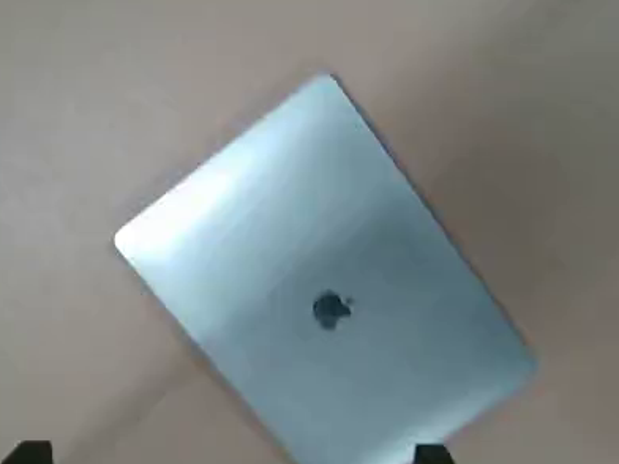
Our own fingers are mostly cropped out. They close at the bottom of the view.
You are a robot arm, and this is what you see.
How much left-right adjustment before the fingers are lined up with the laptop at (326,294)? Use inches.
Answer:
Right 1.9in.
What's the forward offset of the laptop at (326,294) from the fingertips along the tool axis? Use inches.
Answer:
13.6in.
